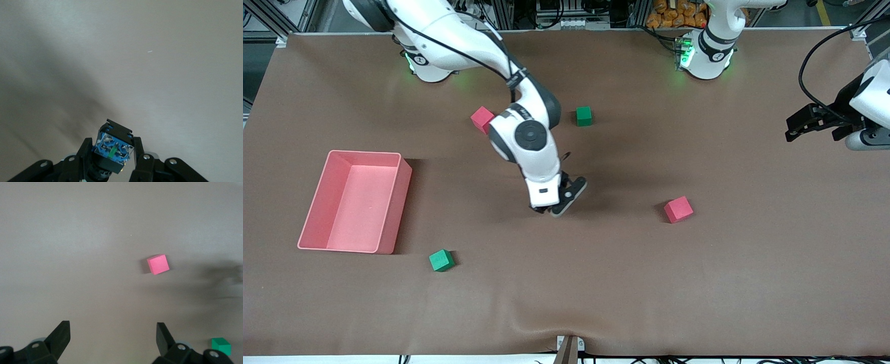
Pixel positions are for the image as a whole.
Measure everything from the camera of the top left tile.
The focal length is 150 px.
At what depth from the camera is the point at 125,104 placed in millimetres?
254

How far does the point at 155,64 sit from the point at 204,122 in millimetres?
134

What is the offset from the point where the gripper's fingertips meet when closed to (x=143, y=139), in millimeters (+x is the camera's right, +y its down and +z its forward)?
(47, 24, 90)

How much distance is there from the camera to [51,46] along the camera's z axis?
252 millimetres

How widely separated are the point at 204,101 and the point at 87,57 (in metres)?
0.219

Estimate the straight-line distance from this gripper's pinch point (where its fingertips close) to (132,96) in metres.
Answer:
0.108

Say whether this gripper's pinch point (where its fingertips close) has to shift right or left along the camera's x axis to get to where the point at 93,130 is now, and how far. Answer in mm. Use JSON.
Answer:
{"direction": "left", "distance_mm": 39}

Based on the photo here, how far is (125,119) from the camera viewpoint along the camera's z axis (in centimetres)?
25.3

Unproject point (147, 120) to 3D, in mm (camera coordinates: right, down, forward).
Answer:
(43, 50, 254)

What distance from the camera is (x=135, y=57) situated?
25.5 cm

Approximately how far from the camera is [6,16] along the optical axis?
25.1cm

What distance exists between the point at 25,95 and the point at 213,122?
33.1 cm

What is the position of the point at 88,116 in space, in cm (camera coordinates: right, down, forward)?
(-5.7, 4.2, 25.2)

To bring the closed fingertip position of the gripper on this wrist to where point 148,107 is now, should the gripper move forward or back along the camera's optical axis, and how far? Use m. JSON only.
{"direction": "forward", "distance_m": 0.090}

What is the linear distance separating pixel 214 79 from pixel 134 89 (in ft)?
0.475

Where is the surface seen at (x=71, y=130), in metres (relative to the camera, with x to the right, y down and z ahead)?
(-0.086, 0.067, 0.250)

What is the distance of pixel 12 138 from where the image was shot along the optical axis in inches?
9.76

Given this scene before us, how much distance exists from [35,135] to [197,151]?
28.1 centimetres

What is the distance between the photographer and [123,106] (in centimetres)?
25.3

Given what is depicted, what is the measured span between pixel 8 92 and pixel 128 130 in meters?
0.224

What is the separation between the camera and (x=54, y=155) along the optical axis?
24.9cm

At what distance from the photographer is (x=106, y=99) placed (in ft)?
0.830
